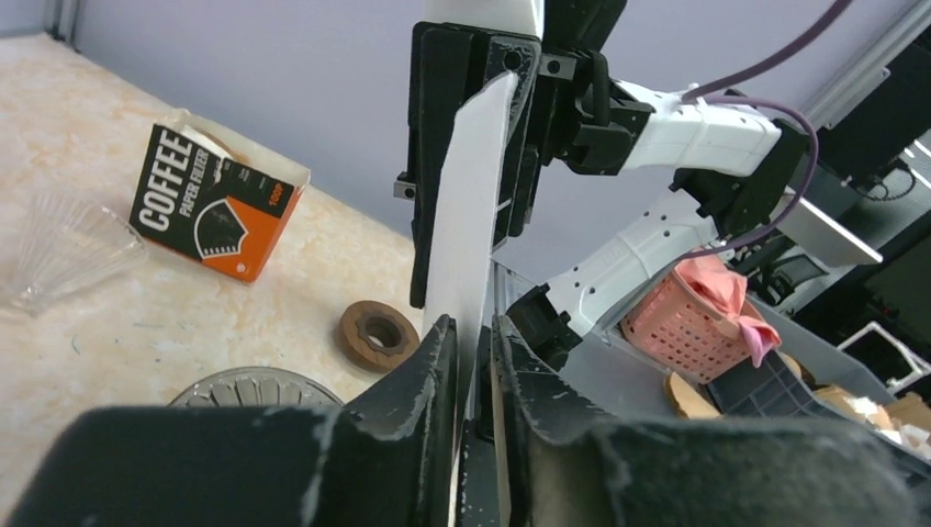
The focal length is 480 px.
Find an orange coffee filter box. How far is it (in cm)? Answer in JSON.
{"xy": [221, 187], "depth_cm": 46.4}
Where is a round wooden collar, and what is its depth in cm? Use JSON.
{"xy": [377, 329], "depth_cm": 57.0}
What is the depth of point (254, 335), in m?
0.482
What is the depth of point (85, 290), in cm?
41.5
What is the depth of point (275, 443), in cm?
3.2
